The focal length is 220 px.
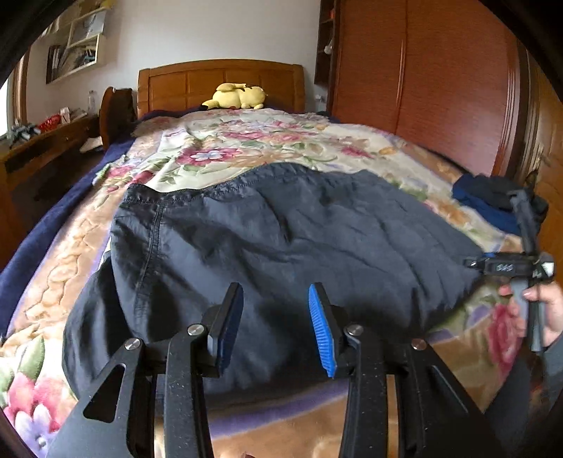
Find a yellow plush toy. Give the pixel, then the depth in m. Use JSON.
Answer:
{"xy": [235, 94], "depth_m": 1.311}

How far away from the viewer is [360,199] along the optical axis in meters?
0.30

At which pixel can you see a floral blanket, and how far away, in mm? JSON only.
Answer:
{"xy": [225, 148], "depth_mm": 681}

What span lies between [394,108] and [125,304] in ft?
4.82

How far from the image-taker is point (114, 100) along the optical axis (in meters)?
0.74

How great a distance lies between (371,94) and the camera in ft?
3.74

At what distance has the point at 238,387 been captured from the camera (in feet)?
0.38

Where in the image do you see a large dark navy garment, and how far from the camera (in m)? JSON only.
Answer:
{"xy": [281, 240], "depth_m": 0.227}

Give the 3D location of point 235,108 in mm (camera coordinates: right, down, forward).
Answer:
(-294, -928, 1369)

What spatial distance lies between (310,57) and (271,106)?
790 mm

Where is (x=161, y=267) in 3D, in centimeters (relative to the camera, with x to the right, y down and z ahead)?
(-10.5, 2.8, 18.1)

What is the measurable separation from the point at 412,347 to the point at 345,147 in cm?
84.4

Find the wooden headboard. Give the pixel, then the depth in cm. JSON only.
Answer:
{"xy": [218, 77], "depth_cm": 137.6}

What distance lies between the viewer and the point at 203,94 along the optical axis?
1.39m

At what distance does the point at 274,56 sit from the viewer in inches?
57.71

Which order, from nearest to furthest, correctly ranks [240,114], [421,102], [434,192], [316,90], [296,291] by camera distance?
[296,291]
[434,192]
[421,102]
[240,114]
[316,90]

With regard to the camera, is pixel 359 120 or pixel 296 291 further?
pixel 359 120

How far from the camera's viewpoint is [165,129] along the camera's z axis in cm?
102.8

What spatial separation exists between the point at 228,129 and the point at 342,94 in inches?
40.57

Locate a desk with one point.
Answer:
(46,144)

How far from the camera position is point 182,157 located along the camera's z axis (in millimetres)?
578

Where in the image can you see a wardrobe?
(422, 70)

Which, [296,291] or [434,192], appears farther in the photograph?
[434,192]
